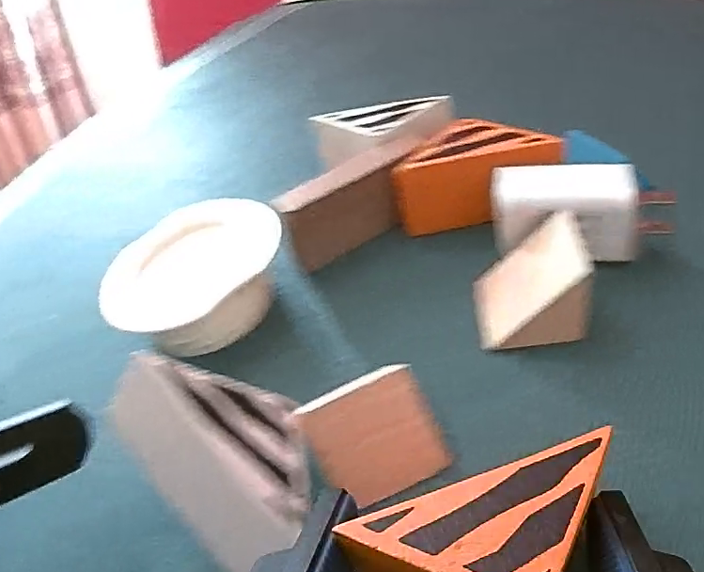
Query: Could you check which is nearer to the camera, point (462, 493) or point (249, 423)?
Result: point (462, 493)
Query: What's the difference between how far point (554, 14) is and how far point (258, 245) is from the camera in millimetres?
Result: 196 mm
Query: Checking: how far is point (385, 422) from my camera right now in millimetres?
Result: 140 mm
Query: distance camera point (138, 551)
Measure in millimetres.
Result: 143 mm
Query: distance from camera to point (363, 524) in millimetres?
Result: 99 mm
